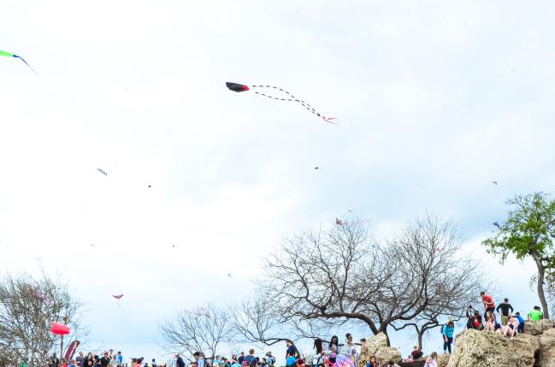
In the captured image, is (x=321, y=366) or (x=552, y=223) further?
(x=552, y=223)

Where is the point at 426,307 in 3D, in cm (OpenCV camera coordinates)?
(872, 727, 3524)

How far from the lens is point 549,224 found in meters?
37.9

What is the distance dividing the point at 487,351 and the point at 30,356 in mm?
16158

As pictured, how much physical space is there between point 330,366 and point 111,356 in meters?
12.7

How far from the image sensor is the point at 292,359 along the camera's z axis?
20.6m

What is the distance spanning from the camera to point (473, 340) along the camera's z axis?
75.7 feet

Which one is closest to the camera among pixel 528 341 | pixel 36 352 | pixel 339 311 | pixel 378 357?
pixel 36 352

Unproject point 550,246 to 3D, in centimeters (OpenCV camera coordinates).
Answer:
(1742, 405, 3791)

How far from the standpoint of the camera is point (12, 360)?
2398cm

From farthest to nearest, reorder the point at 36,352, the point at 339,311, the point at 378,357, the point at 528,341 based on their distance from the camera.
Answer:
the point at 339,311
the point at 378,357
the point at 528,341
the point at 36,352

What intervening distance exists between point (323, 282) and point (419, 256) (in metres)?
6.23

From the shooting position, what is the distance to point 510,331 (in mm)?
24410

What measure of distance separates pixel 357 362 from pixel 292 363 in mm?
9668

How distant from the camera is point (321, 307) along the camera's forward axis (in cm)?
3535

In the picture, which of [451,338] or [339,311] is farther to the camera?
[339,311]

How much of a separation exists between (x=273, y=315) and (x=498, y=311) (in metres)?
13.1

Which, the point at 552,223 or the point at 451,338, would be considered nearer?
the point at 451,338

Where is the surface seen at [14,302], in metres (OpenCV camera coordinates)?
(-11.32, 5.16, 27.41)

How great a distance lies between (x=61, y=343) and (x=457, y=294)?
2349 centimetres

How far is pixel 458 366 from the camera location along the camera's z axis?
75.1 feet

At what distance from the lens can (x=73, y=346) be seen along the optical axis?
869 inches

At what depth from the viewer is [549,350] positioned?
24415 mm
